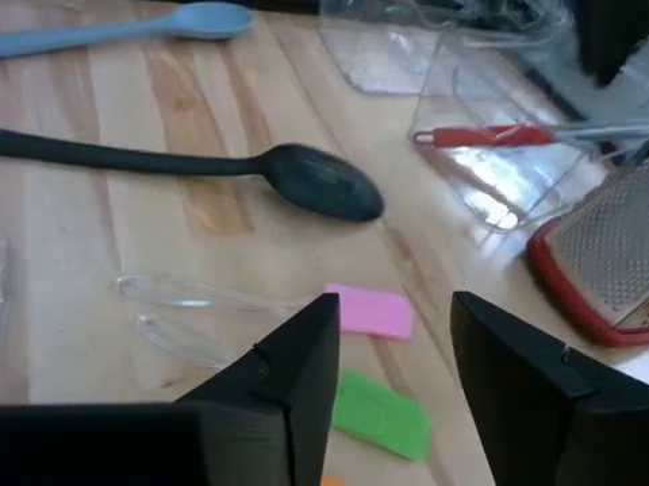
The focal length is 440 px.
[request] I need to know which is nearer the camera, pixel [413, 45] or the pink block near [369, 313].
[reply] the pink block near [369, 313]
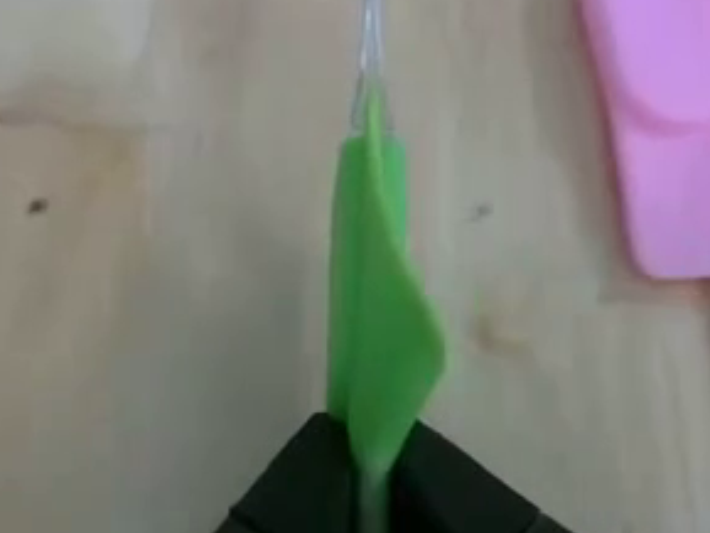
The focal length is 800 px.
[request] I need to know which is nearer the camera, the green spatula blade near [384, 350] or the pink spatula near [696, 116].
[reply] the green spatula blade
